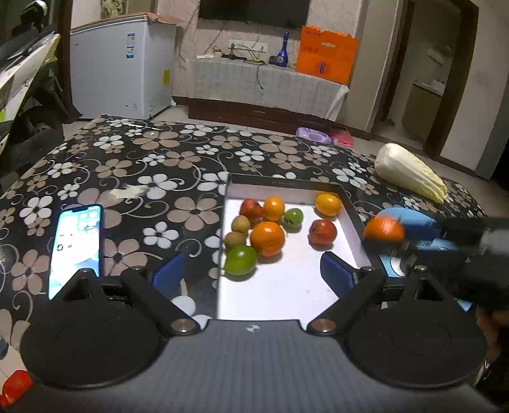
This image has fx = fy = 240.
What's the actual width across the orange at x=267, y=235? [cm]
It's about 3.7 centimetres across.
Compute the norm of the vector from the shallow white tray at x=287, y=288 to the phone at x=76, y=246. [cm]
About 25.2 centimetres apart.
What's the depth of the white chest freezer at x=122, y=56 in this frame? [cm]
Estimated at 132.8 centimetres.
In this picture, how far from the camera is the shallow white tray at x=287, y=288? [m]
I'd estimate 0.241 metres.
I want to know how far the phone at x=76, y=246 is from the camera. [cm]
Depth: 22.3 centimetres.
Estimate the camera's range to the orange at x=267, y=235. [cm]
Maybe 25.5 centimetres.
